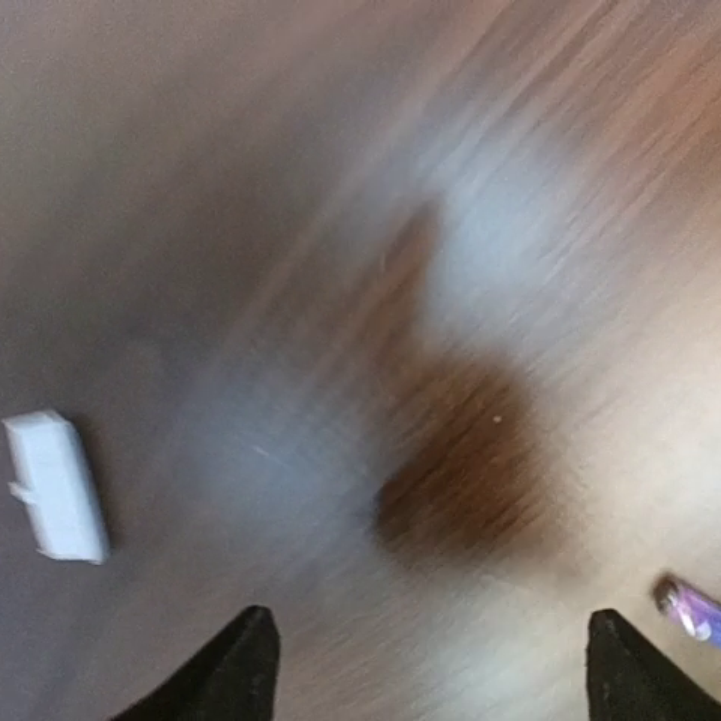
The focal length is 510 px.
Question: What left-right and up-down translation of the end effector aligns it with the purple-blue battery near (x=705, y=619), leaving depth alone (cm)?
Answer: 8.2 right; 3.0 down

